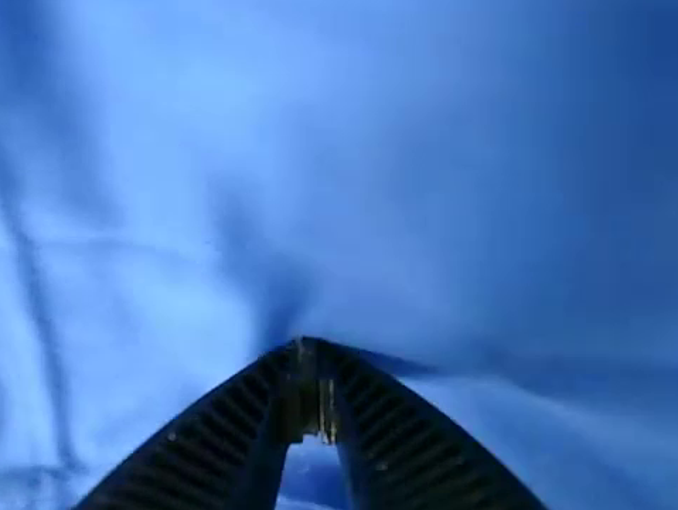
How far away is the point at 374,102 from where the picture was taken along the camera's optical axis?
0.103 metres

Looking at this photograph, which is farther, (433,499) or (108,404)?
(108,404)

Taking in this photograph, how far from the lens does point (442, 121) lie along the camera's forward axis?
105 millimetres

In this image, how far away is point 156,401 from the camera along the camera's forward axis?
13.1 centimetres

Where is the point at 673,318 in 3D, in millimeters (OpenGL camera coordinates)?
(61, -12, -118)

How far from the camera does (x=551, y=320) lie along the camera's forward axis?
12.1cm

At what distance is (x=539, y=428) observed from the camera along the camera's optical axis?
0.132 metres

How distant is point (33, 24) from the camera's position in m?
0.096

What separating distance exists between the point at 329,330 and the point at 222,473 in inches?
1.51

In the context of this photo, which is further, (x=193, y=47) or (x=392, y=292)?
(x=392, y=292)

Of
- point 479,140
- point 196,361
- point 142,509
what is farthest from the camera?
point 196,361

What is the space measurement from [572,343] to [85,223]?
9.3 centimetres

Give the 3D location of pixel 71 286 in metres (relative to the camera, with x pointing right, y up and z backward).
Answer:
(-0.049, -0.006, -0.119)

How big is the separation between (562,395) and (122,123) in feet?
0.318

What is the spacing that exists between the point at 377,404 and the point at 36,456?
79 millimetres

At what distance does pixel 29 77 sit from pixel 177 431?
6.0 cm

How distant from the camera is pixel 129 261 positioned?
0.386 ft

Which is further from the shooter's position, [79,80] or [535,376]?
[535,376]

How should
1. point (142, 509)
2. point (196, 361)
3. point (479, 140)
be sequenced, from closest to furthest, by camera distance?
1. point (142, 509)
2. point (479, 140)
3. point (196, 361)

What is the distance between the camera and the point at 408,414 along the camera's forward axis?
105 millimetres

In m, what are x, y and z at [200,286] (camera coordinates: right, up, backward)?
(-0.026, -0.006, -0.120)

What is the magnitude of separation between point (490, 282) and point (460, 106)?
3.3 cm

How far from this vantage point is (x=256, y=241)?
11.5cm
